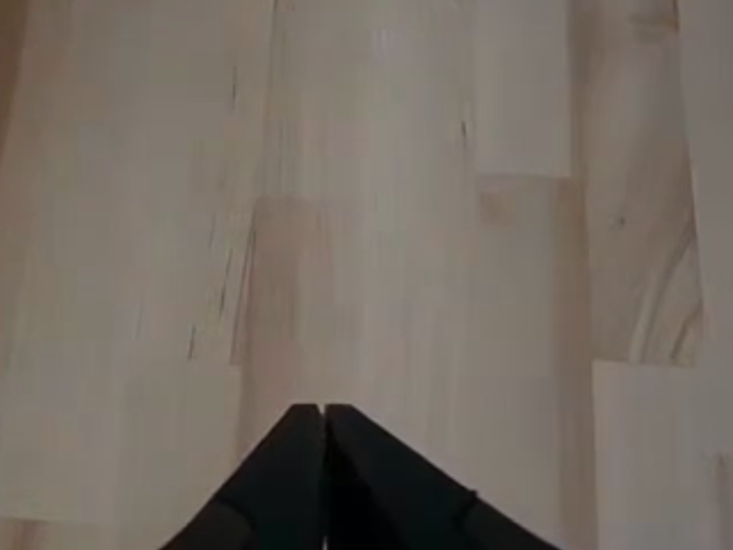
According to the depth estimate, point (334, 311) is 300 mm from the camera.
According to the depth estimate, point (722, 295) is 324 mm from the camera.
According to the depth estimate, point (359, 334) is 298 mm from the camera.
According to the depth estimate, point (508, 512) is 283 mm from the camera.
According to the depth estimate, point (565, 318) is 311 mm from the camera.
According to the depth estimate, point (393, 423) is 288 mm from the camera.
